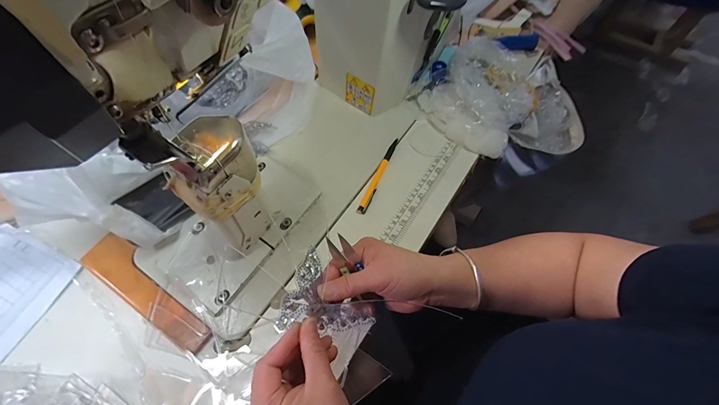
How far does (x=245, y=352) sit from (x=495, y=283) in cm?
28.0

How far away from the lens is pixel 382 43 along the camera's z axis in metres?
0.387

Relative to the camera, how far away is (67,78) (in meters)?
0.124

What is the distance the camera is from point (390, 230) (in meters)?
0.423

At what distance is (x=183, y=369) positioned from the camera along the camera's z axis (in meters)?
0.345

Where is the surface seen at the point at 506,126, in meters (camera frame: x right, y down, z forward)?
(0.212, -0.110, 0.461)

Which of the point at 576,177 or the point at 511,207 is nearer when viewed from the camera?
the point at 576,177

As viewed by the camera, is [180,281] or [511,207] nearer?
[180,281]

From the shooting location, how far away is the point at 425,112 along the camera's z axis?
0.512 metres

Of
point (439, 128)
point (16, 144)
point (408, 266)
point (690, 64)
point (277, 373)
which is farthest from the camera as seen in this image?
point (690, 64)

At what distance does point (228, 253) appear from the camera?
0.393 metres

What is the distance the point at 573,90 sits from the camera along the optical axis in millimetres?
1523

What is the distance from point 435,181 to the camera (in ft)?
1.509

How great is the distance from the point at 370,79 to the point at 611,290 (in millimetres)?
365

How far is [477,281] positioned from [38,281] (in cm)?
53.6

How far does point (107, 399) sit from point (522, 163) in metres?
0.659

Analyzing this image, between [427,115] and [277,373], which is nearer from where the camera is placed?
[277,373]

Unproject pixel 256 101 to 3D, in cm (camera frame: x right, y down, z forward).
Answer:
(-16.0, -15.7, 49.6)

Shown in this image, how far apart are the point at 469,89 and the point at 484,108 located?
3.4cm

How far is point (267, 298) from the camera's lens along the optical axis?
0.385 m

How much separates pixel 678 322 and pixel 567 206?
1.429m

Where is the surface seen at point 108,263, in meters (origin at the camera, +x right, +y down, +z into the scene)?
(-0.306, 0.075, 0.389)

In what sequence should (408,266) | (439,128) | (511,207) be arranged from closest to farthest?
(408,266)
(439,128)
(511,207)
